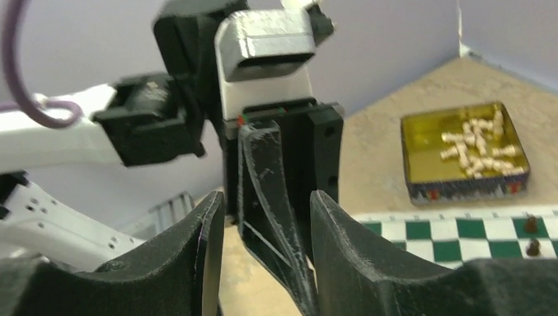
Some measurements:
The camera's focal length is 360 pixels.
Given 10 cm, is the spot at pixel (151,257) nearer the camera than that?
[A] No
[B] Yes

[B] Yes

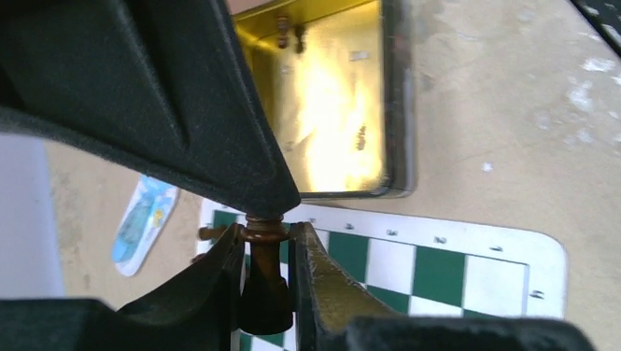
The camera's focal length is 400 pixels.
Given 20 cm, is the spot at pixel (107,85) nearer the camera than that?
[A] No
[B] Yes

[B] Yes

